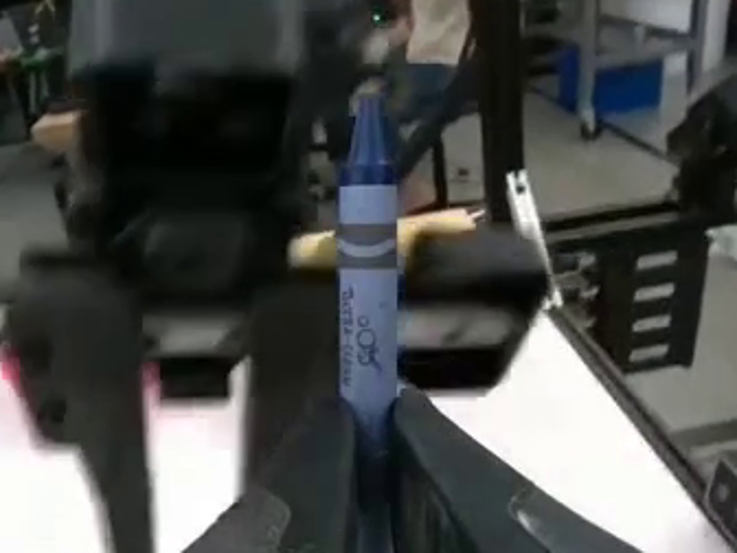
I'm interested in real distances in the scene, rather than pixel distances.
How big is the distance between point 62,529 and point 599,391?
0.442 meters

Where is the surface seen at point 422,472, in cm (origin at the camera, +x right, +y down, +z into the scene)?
(0.6, 2.2, 7.9)

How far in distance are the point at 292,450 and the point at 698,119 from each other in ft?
2.726

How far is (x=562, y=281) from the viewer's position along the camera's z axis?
832 millimetres

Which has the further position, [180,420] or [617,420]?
[180,420]

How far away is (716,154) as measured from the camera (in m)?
0.806

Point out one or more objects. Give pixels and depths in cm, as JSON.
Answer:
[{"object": "blue-grey paper-wrapped crayon", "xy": [363, 235], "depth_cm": 9.5}]

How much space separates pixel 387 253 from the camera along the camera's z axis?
0.318ft

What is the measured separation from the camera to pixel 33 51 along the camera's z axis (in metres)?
3.821

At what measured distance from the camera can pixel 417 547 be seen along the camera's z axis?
0.080 metres

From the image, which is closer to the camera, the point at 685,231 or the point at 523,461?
the point at 523,461

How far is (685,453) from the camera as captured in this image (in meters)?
0.518

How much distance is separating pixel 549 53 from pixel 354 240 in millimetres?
4310

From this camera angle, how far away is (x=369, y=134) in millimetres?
97

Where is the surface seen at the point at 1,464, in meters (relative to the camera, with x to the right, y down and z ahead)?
(-0.332, 0.169, 0.607)

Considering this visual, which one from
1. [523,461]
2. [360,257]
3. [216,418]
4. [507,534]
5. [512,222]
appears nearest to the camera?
[507,534]

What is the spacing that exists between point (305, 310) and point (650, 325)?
2.577 feet

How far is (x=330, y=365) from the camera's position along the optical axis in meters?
0.165
